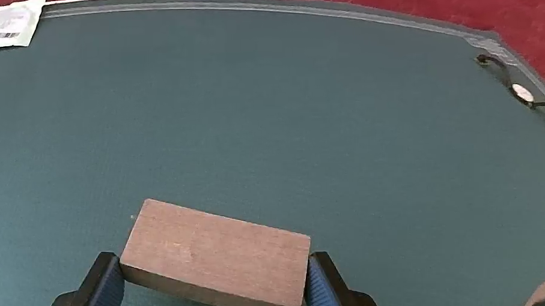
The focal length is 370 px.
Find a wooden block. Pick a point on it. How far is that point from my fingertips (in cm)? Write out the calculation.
Where the fingertips would meet: pixel (218, 259), depth ≈ 13.1 cm
Wooden block: pixel (209, 258), depth ≈ 11.5 cm
Ahead = object depth - fingertip depth = 11.5 - 13.1 = -1.6 cm
Right of the fingertips ≈ -0.3 cm
Down from the fingertips ≈ -0.4 cm
Straight-line distance = √(ahead² + right² + down²) = √((-1.6)² + (-0.3)² + (-0.4)²) = 1.7 cm
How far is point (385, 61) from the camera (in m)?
0.313
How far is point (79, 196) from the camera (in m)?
0.184
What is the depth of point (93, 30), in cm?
31.4
